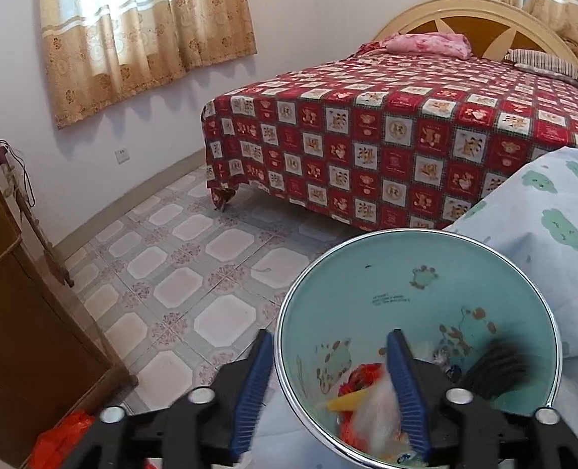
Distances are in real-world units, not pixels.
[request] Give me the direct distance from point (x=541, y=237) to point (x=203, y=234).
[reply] 1.39m
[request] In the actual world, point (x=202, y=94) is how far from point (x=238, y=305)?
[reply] 1.65m
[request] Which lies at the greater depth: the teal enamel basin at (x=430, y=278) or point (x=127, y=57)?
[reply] Point (x=127, y=57)
